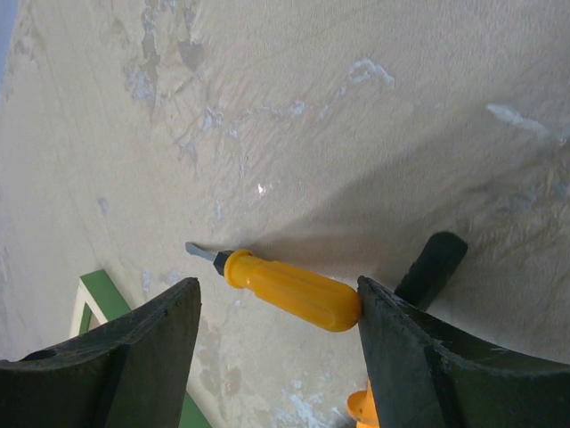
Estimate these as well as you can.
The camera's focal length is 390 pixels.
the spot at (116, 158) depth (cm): 26
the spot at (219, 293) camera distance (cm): 22
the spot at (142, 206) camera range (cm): 26
